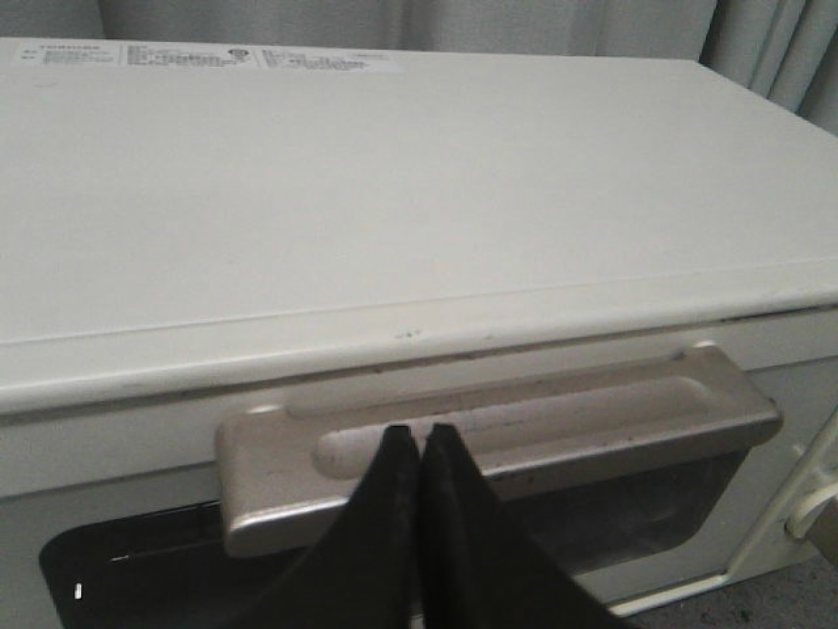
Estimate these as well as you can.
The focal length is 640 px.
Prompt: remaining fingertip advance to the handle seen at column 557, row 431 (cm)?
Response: 2.7 cm.

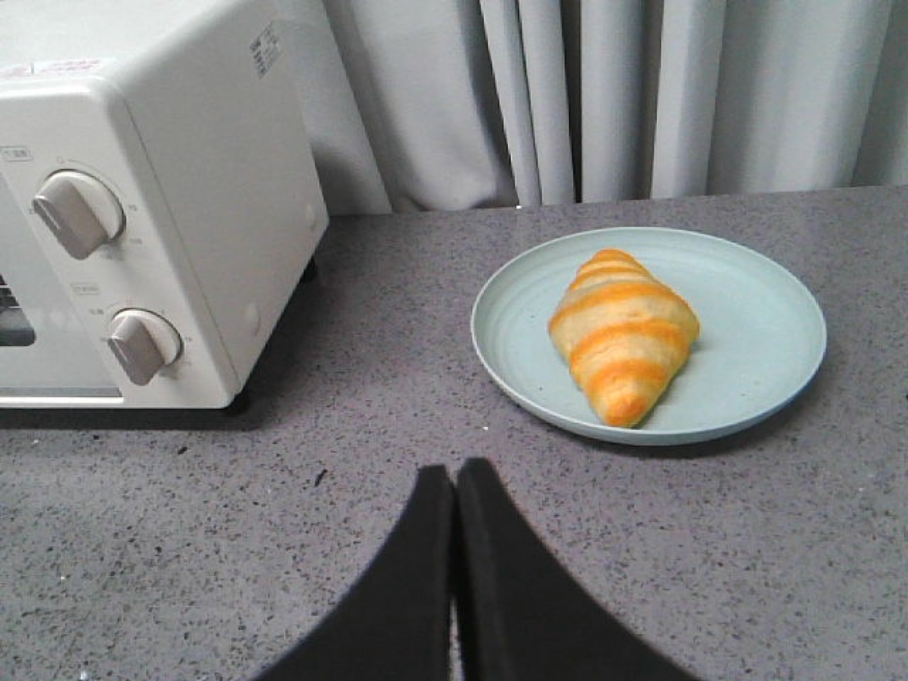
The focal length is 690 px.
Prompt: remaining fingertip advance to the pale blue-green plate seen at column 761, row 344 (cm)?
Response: 27.8 cm.

